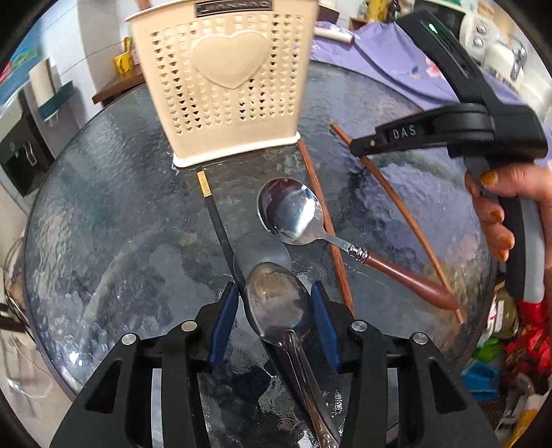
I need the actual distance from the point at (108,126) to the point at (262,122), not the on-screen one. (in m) Roughly 0.323 metres.
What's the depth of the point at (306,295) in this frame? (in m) Roughly 0.115 metres.
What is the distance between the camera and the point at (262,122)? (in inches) It's about 6.9 inches away.
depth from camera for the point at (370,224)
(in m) Its depth is about 0.159 metres.
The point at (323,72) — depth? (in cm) It's 38.3 centimetres away.
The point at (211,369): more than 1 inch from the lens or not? yep
